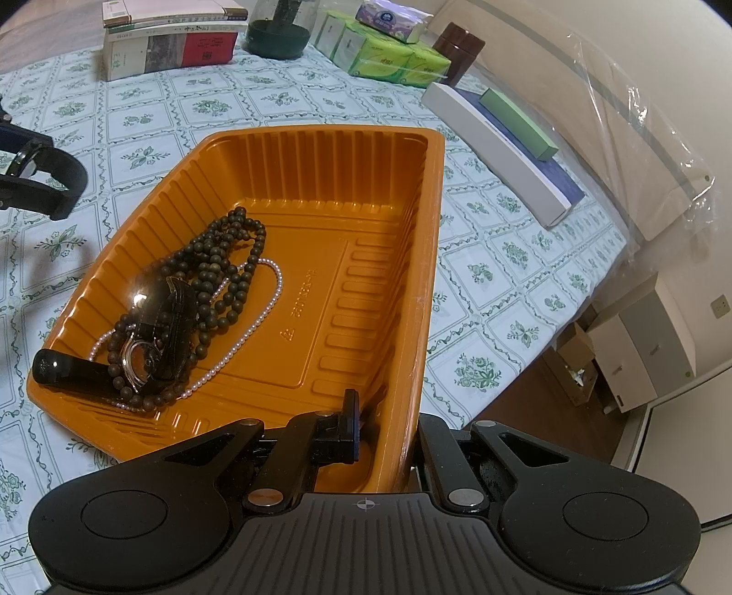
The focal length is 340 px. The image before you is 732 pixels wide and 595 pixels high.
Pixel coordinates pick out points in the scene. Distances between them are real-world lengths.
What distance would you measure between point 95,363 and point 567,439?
1.306m

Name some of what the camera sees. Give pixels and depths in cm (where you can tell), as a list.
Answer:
- pearl strand [260,320]
- orange tray [320,160]: 23.4 cm

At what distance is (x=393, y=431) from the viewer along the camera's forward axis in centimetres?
9.6

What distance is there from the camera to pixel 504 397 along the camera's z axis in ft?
3.218

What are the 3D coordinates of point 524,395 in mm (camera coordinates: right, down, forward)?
(526, 258, 1024)

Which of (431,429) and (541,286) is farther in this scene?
(541,286)

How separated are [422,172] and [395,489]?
0.164 metres

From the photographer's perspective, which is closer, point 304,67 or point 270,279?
point 270,279

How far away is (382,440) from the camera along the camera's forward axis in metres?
0.095

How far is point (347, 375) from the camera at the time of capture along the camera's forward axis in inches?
6.69

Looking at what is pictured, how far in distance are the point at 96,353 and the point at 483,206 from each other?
0.487 meters

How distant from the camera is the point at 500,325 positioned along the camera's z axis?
350mm

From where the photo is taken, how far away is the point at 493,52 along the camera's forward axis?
1.188m

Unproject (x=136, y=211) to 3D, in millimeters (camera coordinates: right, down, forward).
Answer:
(-150, -70, 181)

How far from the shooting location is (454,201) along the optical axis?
430 millimetres

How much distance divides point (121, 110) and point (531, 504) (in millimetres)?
501

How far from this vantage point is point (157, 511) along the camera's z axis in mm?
45

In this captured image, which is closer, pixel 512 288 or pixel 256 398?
pixel 256 398
